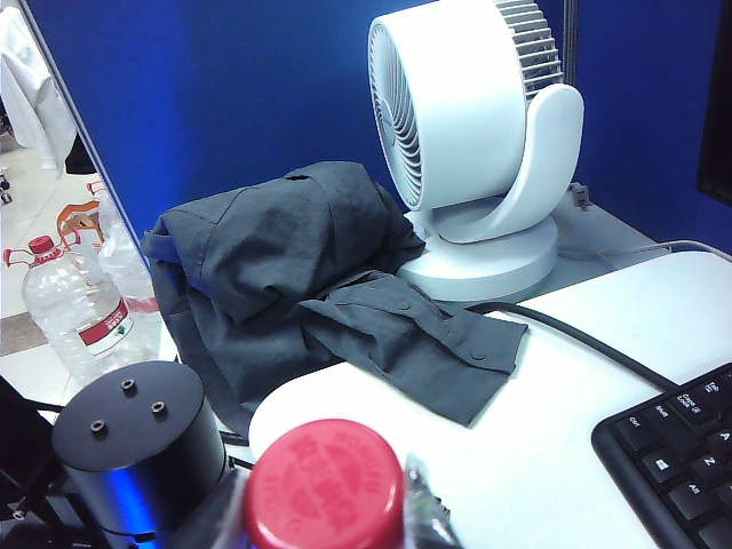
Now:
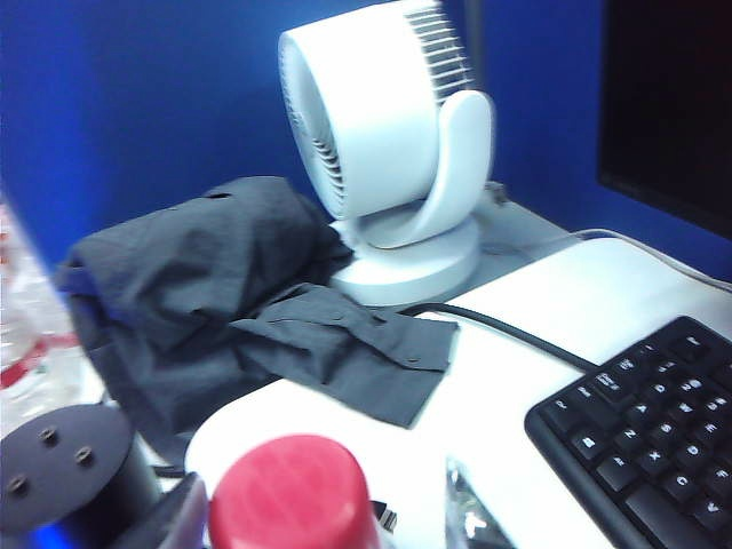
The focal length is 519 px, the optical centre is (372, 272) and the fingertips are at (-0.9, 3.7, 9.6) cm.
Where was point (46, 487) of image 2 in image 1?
[122, 434]
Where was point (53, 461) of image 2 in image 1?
[130, 410]
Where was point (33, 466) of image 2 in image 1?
[113, 412]
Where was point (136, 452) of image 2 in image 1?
[205, 413]
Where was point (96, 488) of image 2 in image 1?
[167, 441]
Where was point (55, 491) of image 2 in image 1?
[130, 438]
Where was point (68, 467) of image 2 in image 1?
[143, 417]
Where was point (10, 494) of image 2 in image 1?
[91, 435]
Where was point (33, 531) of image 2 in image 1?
[109, 473]
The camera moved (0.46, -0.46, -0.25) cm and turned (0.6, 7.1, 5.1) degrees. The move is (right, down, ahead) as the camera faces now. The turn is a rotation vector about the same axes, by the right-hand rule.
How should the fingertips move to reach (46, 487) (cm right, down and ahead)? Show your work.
Match in image 1: (122, 434)
Lens distortion: small
Without the rotation = (122, 434) rotated by (-0.6, -7.1, -5.1) degrees = (54, 478)
Parallax in y = 478 - 487 = -9 px, too small to triangulate
Depth by eye ~ 19.4 cm
Right of the camera = (x - centre x) * depth / focal length = (46 - 372) * 19.4 / 519 = -12.2 cm
Down from the camera = (y - centre y) * depth / focal length = (487 - 272) * 19.4 / 519 = 8.0 cm
Offset = (right, down, depth) - fingertips = (-12.2, 8.0, 19.4) - (-0.9, 3.7, 9.6) = (-11.3, 4.3, 9.8) cm
Between the fingers? no
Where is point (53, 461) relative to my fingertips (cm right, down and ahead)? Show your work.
Match in image 1: (130, 410)
Lens distortion: small
Without the rotation = (130, 410) rotated by (-0.6, -7.1, -5.1) degrees = (61, 451)
Parallax in y = 451 - 461 = -10 px
Pixels from centre = 451 - 272 = 179 px
Depth = (focal length * move down - pixels from centre * move ahead) / parallax = (519 * (-0.46) - 179 * (-0.25)) / (-10) = (-238.74 - (-44.75)) / (-10) = -193.99 / (-10) = 19.4 cm
Right of the camera = (x - centre x) * depth / focal length = (53 - 372) * 19.4 / 519 = -11.9 cm
Down from the camera = (y - centre y) * depth / focal length = (461 - 272) * 19.4 / 519 = 7.1 cm
Offset = (right, down, depth) - fingertips = (-11.9, 7.1, 19.4) - (-0.9, 3.7, 9.6) = (-11.0, 3.4, 9.8) cm
Between the fingers? no
